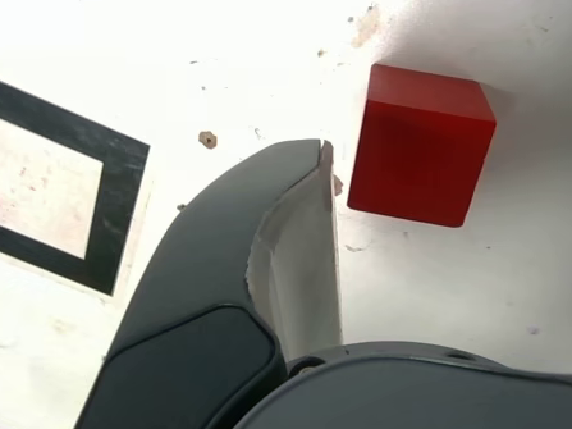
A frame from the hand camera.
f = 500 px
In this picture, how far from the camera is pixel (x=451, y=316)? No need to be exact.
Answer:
Pixel (x=451, y=316) sits about 24 centimetres away.
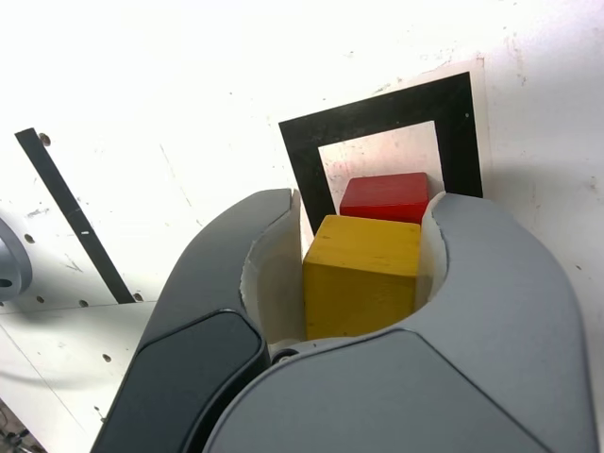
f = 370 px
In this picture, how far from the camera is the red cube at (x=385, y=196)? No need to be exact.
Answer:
The red cube at (x=385, y=196) sits about 17 centimetres away.
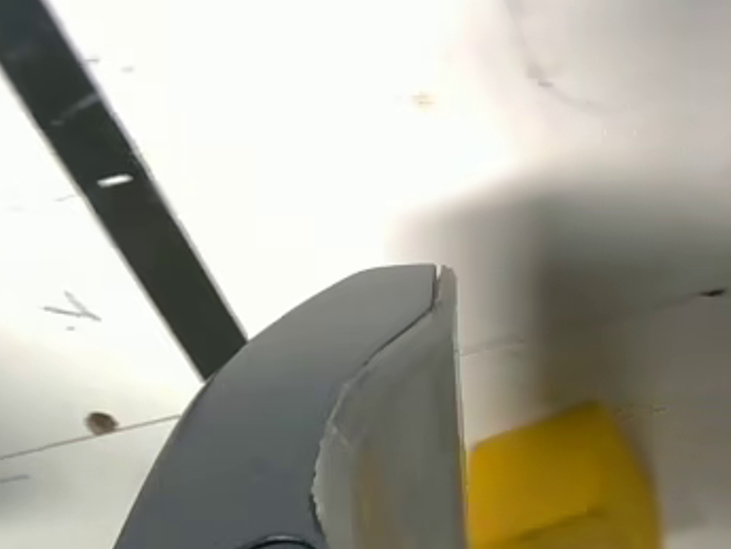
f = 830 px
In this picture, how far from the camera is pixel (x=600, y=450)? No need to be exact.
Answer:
Pixel (x=600, y=450) sits about 20 centimetres away.
